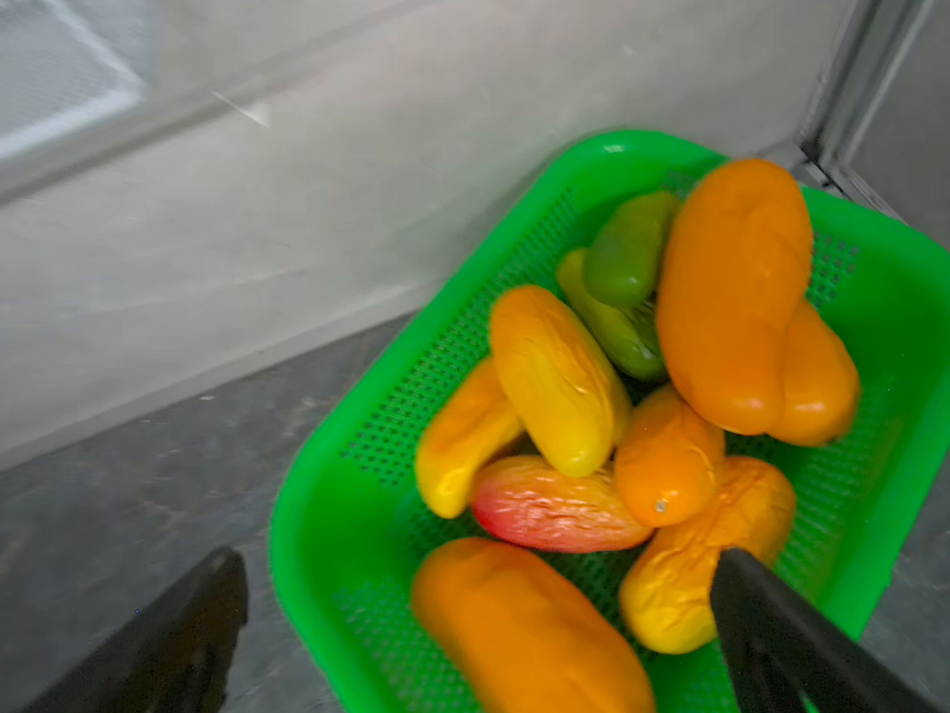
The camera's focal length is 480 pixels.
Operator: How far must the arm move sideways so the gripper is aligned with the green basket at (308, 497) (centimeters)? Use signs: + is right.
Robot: -11
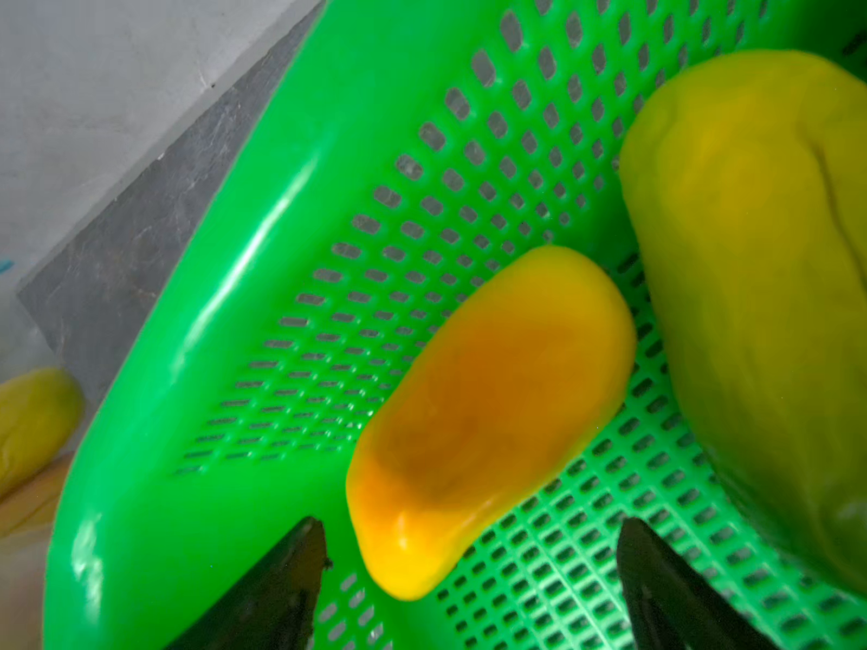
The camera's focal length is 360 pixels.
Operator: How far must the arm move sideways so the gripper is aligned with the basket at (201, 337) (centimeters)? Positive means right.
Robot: -6
